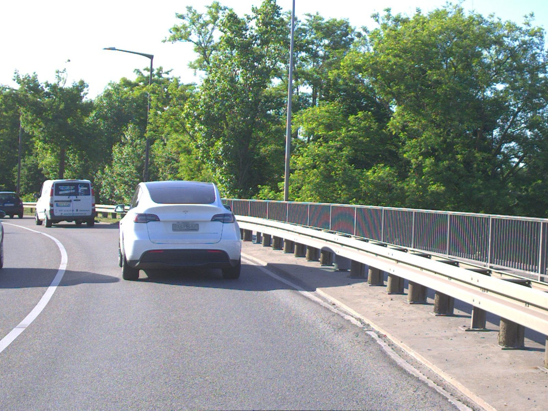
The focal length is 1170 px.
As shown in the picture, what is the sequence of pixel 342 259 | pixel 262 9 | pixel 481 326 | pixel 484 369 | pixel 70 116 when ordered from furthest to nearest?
pixel 70 116, pixel 262 9, pixel 342 259, pixel 481 326, pixel 484 369

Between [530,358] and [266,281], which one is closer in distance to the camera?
[530,358]

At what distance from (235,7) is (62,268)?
102ft

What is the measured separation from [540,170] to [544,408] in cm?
3098

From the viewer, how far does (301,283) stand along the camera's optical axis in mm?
18494

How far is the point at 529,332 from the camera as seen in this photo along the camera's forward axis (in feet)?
33.8

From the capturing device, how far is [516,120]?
1540 inches

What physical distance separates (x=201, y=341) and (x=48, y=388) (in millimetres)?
2892

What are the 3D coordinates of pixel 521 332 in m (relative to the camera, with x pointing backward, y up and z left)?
(-10.33, -1.11, -2.18)

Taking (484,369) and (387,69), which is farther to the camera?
(387,69)

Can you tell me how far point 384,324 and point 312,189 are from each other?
2452 centimetres

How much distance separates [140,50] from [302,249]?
1527 inches

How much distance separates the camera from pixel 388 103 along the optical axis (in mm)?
46389

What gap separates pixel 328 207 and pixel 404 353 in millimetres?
23186

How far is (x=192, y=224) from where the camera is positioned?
1806 cm

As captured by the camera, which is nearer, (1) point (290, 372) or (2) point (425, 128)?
(1) point (290, 372)

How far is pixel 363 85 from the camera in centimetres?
4589

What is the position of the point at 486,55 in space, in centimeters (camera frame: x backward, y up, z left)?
(-3948, 500, -715)

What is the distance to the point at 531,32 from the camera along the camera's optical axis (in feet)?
135

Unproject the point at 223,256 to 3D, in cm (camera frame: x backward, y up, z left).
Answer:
(-1818, -78, 78)

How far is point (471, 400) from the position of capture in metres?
8.48

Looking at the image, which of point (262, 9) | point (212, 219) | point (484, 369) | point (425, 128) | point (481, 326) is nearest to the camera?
point (484, 369)

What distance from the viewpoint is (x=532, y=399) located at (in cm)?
817
